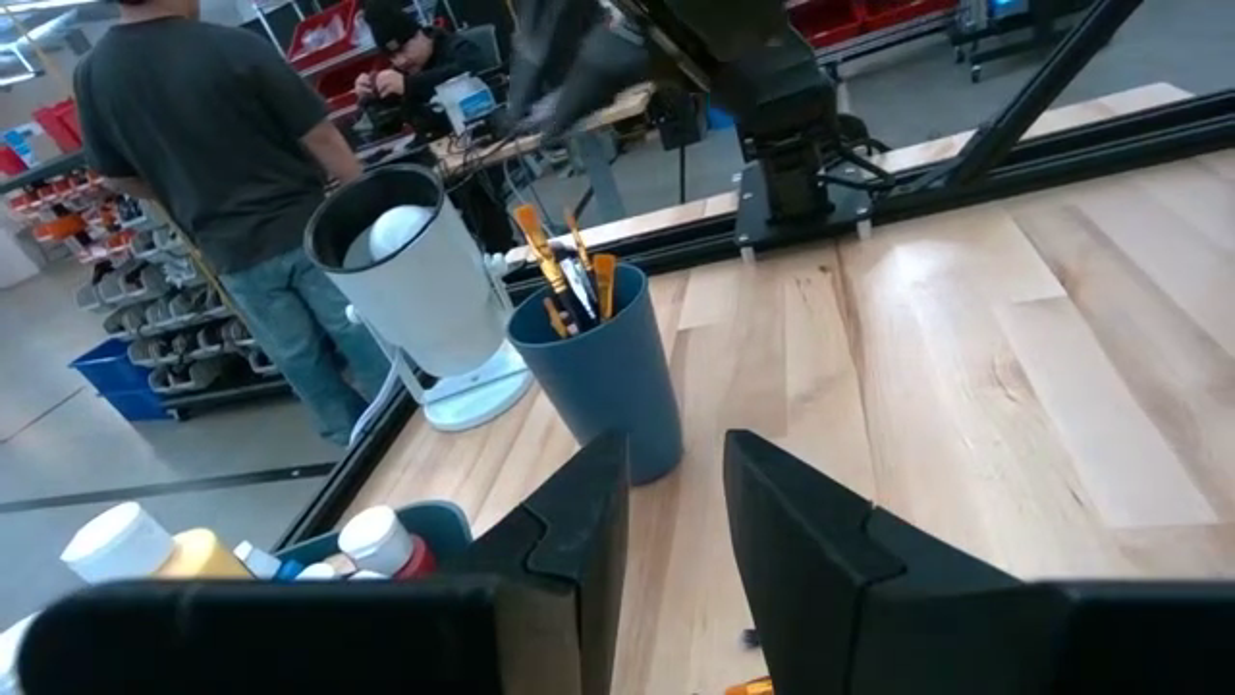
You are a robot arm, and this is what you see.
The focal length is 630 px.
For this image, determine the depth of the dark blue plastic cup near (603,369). 337 millimetres
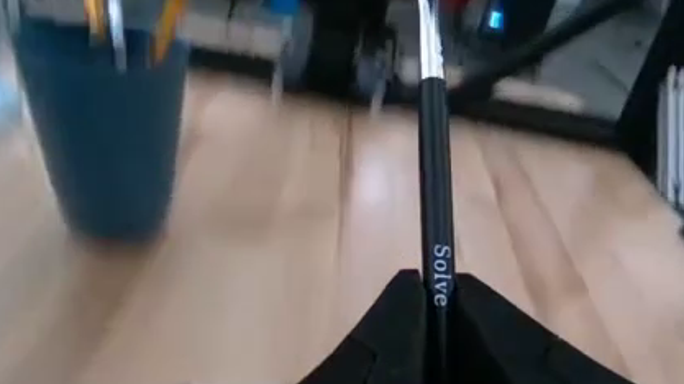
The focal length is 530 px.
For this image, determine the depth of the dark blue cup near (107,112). 265 millimetres
